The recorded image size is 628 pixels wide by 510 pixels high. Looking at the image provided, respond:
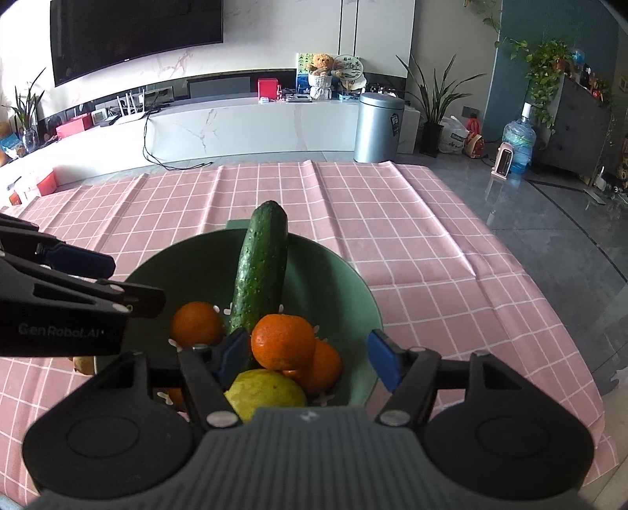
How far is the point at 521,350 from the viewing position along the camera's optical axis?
0.245 meters

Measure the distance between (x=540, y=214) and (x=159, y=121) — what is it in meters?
2.275

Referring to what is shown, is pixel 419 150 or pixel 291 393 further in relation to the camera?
pixel 419 150

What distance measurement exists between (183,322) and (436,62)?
219.2 centimetres

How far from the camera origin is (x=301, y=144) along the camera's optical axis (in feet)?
5.312

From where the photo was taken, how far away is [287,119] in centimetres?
151.1

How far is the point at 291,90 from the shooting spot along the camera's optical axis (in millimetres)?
1597

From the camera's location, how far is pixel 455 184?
1.480 m

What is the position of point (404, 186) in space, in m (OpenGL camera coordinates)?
(0.169, 0.139, -0.496)

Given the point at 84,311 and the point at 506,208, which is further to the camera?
the point at 506,208

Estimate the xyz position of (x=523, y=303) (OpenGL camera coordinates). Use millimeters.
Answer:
(267, -49, -296)

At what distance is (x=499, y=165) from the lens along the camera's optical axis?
1.618 meters

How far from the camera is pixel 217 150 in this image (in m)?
1.558

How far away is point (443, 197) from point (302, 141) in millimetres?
1306

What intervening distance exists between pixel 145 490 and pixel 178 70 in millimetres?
1977

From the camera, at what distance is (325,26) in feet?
4.396

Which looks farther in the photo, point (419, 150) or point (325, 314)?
point (419, 150)

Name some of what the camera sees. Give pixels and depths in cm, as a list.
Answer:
- worktop held cucumber [261, 271]: 20.9 cm
